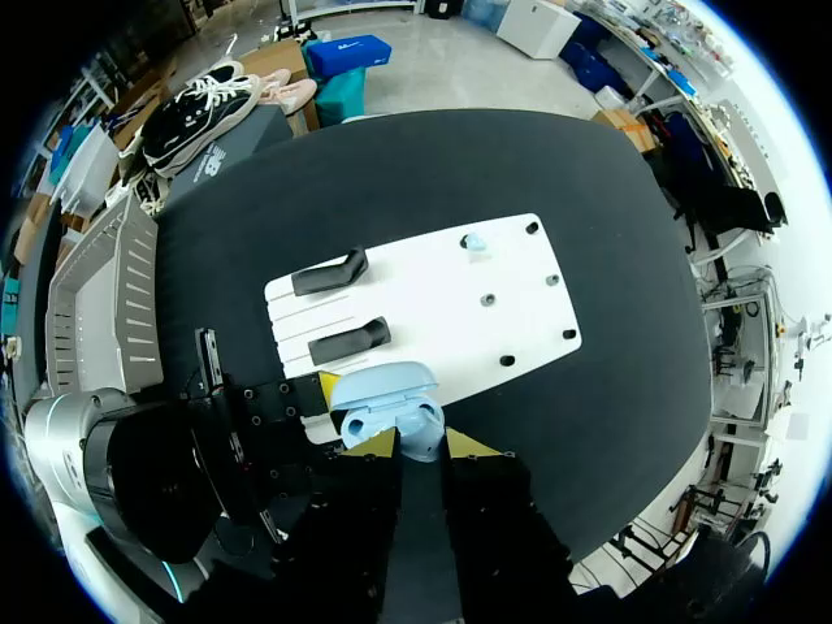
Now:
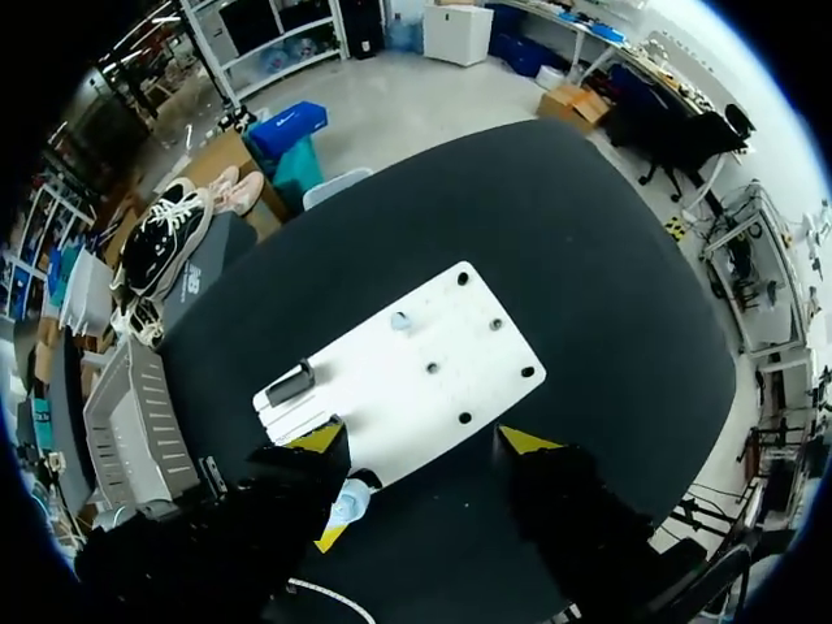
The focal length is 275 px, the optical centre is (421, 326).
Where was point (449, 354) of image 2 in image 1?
[506, 292]
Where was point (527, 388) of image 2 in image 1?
[565, 349]
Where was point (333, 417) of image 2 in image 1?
[376, 321]
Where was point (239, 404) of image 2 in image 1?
[247, 290]
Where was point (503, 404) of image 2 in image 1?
[543, 358]
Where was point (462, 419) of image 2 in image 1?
[503, 361]
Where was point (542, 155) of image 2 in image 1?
[609, 157]
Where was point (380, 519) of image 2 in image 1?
hidden
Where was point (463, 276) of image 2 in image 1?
[534, 225]
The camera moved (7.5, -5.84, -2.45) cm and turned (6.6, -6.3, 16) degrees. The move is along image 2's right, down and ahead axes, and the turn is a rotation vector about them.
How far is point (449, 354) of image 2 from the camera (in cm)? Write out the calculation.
Match in image 1: (506, 292)
Lens distortion: small
With the camera's turn undone = (506, 292) rotated by (-6.6, 6.3, -16) degrees = (530, 296)
Disparity in x = 530 - 449 = 81 px
Pixels from centre = 530 - 421 = 109 px
Depth = (focal length * move right - pixels from centre * move ahead) / disparity = (275 * 7.5 - 109 * (-2.45)) / 81 = (2062.5 - (-267.05)) / 81 = 2329.55 / 81 = 28.8 cm
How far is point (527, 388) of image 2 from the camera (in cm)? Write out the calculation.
Match in image 1: (565, 349)
Lens distortion: too large to triangulate
Depth ≈ 26.9 cm
